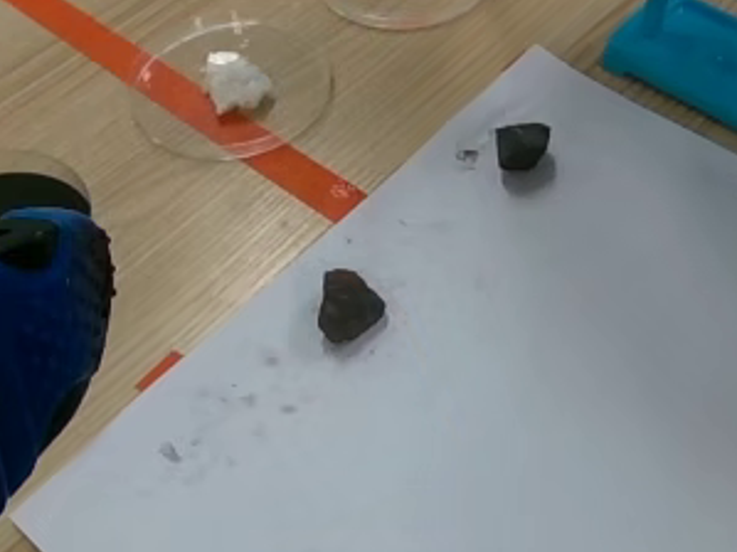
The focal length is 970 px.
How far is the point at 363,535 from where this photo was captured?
31.8cm

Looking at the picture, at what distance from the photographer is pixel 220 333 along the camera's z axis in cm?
36.9

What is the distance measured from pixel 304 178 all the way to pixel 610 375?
15.3cm

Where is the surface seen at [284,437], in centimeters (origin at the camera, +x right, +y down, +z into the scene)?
(-2.9, 5.6, 34.1)

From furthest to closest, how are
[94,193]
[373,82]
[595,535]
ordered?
[373,82]
[94,193]
[595,535]

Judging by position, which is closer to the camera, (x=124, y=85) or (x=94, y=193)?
(x=94, y=193)

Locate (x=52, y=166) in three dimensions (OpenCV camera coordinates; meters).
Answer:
(-0.136, -0.048, 0.425)

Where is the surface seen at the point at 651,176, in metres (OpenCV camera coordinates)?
(0.120, -0.042, 0.405)

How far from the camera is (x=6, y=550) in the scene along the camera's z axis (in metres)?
0.322

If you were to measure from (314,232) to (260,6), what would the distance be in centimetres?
15.2

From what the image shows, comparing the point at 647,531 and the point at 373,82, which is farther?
the point at 373,82

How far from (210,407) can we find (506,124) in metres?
0.181

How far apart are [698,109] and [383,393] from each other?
0.201 meters

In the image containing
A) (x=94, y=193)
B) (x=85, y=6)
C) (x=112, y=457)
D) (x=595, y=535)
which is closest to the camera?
(x=595, y=535)

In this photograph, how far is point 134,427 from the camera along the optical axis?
0.347 m

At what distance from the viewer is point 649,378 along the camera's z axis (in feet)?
1.140

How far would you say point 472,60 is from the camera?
1.492 ft

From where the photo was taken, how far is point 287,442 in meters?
0.340

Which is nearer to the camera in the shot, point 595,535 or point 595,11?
point 595,535

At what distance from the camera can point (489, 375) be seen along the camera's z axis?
0.352m

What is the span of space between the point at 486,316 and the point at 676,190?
0.104 m

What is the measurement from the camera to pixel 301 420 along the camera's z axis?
13.59 inches

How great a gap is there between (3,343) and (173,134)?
349mm
